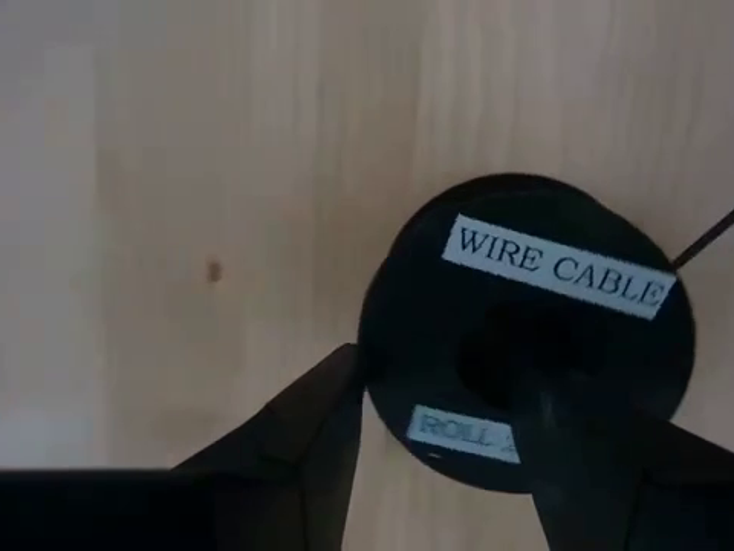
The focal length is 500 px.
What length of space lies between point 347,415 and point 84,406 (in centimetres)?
10.6

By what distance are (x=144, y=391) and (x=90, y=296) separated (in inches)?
1.23

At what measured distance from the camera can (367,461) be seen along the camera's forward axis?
0.473ft

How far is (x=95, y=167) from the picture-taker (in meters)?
0.133

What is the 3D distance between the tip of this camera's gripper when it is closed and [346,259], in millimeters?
38

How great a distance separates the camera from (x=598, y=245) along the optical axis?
10.6cm

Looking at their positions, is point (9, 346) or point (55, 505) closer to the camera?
point (55, 505)

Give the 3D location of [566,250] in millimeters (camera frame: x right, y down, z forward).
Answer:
(44, -6, 106)

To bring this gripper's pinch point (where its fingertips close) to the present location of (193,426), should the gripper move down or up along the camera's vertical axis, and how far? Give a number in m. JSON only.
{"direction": "down", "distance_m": 0.025}

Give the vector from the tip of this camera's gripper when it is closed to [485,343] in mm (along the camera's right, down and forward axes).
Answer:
(12, -4, 3)

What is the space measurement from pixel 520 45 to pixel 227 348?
0.108 metres

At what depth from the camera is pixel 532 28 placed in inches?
4.33

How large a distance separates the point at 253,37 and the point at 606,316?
0.343 feet

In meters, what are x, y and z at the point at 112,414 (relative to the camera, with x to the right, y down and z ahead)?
(-0.077, 0.042, 0.152)

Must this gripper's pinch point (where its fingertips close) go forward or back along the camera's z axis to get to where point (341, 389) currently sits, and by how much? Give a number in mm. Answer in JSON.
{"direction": "back", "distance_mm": 27}

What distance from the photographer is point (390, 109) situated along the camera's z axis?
11.9 centimetres

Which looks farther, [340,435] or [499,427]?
[499,427]

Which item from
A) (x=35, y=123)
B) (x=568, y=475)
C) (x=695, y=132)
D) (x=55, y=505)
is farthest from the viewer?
(x=35, y=123)

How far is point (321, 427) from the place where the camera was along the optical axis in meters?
0.068

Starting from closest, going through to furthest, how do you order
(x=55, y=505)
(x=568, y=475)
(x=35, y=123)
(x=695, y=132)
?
(x=55, y=505) < (x=568, y=475) < (x=695, y=132) < (x=35, y=123)

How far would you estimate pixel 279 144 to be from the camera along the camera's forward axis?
12.4cm

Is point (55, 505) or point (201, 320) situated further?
point (201, 320)

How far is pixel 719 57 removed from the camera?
4.18 inches

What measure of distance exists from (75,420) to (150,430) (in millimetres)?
24

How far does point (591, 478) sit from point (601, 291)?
0.168 ft

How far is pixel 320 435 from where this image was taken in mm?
67

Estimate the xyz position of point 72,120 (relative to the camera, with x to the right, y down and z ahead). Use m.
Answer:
(-0.075, -0.040, 0.130)
